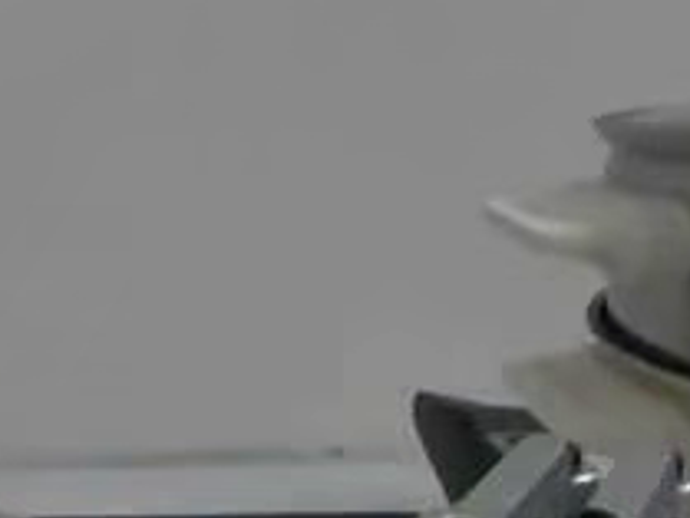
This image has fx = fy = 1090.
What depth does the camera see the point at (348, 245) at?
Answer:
I'd estimate 68.3 cm.
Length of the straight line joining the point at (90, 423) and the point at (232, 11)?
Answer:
The distance is about 27.2 cm.
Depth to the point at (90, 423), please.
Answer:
It's 67.9 cm away.
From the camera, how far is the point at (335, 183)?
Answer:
It's 67.6 cm away.
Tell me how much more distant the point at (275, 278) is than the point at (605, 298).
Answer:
by 27.9 cm
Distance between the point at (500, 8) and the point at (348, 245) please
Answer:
I get 17.0 cm.
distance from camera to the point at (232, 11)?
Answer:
65.1 cm from the camera.
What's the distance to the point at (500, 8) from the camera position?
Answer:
Its depth is about 67.2 cm.
